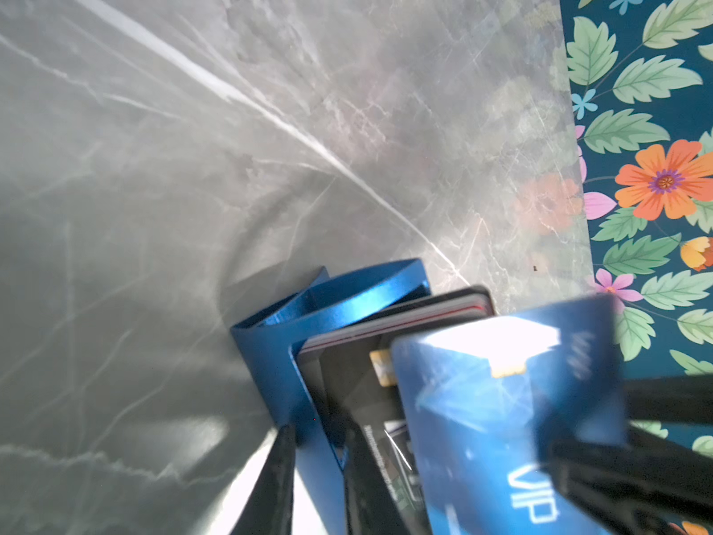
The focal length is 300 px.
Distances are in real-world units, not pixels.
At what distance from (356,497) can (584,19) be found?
0.57m

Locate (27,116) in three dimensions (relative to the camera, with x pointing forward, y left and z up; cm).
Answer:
(6.1, 7.6, 3.3)

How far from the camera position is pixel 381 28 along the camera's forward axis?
0.15 meters

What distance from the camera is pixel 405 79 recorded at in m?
0.16

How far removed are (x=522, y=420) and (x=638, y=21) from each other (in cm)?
52.4

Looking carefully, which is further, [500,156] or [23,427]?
[500,156]

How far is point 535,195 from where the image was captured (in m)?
0.28

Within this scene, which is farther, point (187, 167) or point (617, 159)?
point (617, 159)

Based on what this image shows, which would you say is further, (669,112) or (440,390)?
(669,112)

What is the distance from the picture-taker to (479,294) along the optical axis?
0.08 meters

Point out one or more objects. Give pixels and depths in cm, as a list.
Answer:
- blue card (512, 393): 7.9 cm
- black card (350, 384): 8.4 cm

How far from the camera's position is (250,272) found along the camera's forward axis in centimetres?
9.6

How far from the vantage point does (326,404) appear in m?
0.09

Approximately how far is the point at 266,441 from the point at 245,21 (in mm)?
135

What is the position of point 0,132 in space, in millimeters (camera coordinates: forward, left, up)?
(58, 80, 28)

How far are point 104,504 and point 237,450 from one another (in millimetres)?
34

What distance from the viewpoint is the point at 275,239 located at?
10.3 centimetres

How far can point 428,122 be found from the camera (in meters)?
0.17
